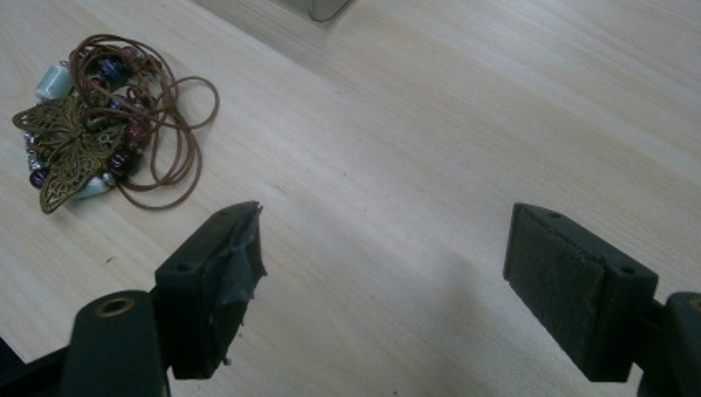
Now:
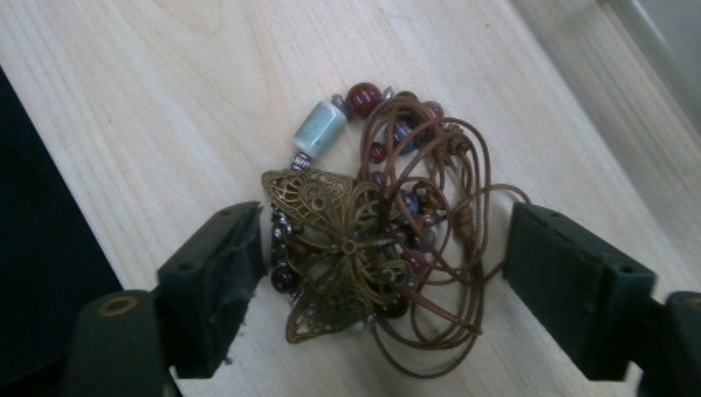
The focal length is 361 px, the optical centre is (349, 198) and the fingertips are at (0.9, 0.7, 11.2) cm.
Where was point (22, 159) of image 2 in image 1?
out of view
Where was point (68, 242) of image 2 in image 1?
out of view
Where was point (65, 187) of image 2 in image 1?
out of view
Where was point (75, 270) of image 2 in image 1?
out of view
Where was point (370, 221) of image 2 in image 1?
[85, 111]
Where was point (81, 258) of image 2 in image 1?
out of view
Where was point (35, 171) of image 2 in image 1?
out of view
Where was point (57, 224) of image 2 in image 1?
out of view
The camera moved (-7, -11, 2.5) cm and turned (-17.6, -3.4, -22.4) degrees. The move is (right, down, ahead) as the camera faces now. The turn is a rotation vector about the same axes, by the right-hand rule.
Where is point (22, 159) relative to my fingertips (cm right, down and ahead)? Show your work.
Match in image 1: out of view, so can't triangulate
Depth ≈ 14.6 cm
Right of the camera ≈ -13.4 cm
Down from the camera ≈ -1.6 cm
Offset = (right, down, depth) - fingertips = (-13.4, -1.6, 14.6) - (0.9, 0.7, 11.2) = (-14.3, -2.3, 3.4) cm
Between the fingers? no
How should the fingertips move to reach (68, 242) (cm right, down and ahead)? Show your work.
Match in image 1: out of view, so can't triangulate
Depth ≈ 14.5 cm
Right of the camera = (x - centre x) · depth / focal length = (68 - 349) · 14.5 / 361 = -11.3 cm
Down from the camera = (y - centre y) · depth / focal length = (242 - 198) · 14.5 / 361 = 1.8 cm
Offset = (right, down, depth) - fingertips = (-11.3, 1.8, 14.5) - (0.9, 0.7, 11.2) = (-12.2, 1.1, 3.3) cm
Between the fingers? no
